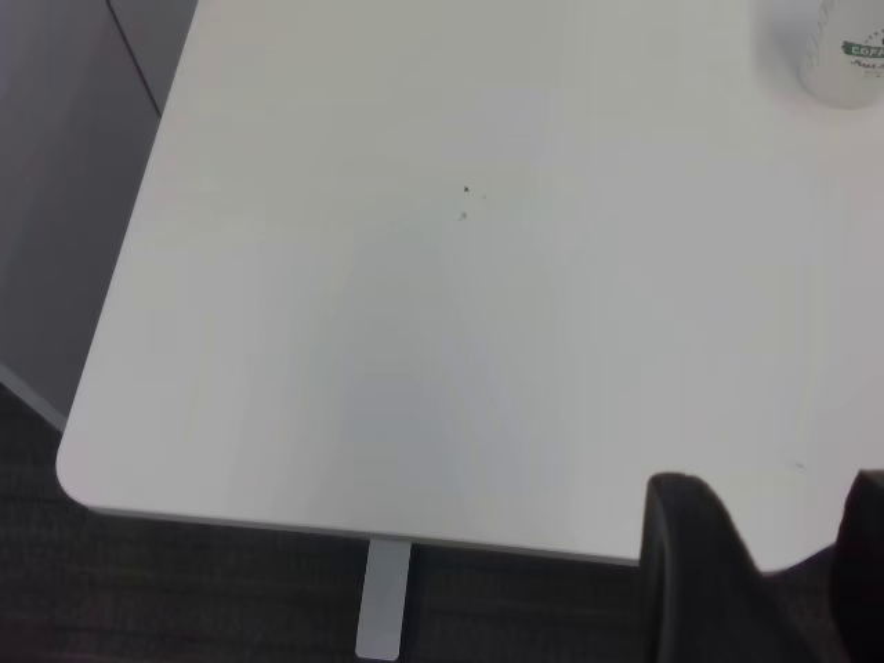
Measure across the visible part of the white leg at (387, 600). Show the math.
True size ≈ 6.3 cm
Endpoints: (362, 598), (403, 602)
Size in pixels = √((403 - 362)² + (602 - 598)²) = 41 px
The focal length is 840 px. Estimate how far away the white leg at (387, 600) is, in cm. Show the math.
Depth = focal length × true size / size in pixels = 840 × 6.3 / 41 = 129.1 cm
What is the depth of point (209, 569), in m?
1.335
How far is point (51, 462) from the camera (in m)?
1.419
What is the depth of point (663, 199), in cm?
56.0
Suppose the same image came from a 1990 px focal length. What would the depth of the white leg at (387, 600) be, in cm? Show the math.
Depth = focal length × true size / size in pixels = 1990 × 6.3 / 41 = 305.8 cm
